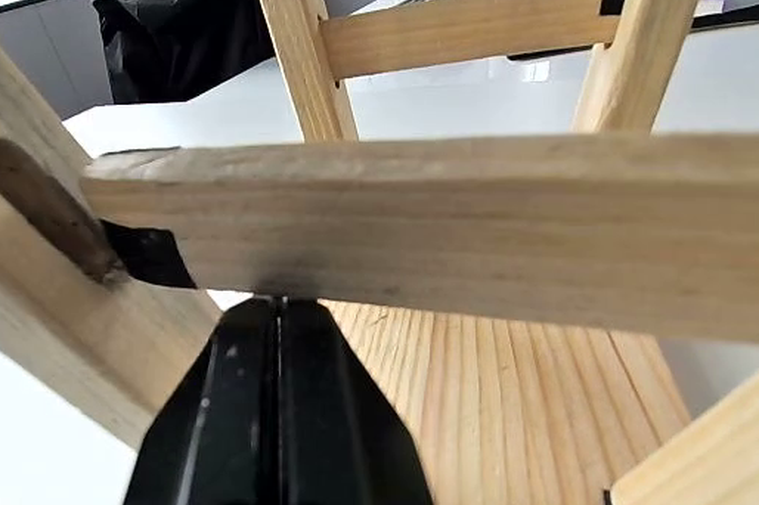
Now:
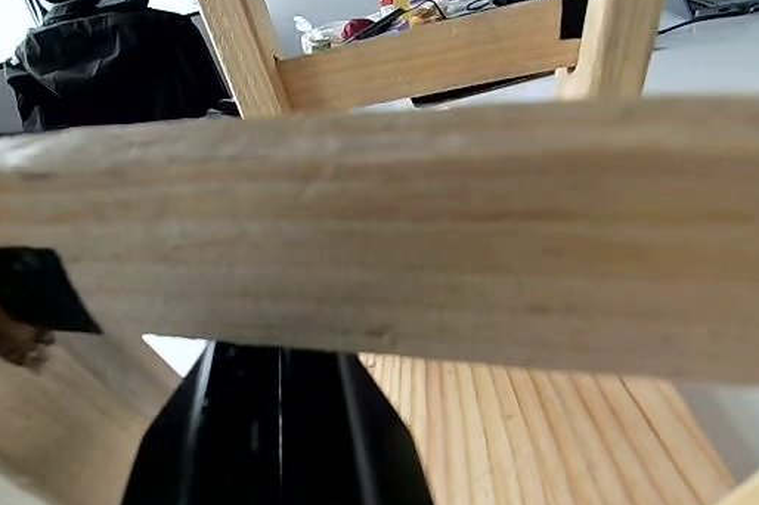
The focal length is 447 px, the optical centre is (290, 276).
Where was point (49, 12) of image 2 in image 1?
out of view
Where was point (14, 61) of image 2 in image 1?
out of view
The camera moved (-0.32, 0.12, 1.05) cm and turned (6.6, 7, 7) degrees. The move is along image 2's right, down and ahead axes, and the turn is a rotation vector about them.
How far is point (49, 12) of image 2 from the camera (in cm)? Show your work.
In image 1: out of view, so can't triangulate
Depth by eye ≈ 93.1 cm
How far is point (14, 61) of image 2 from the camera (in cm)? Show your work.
In image 1: out of view, so can't triangulate
Depth by eye ≈ 96.1 cm
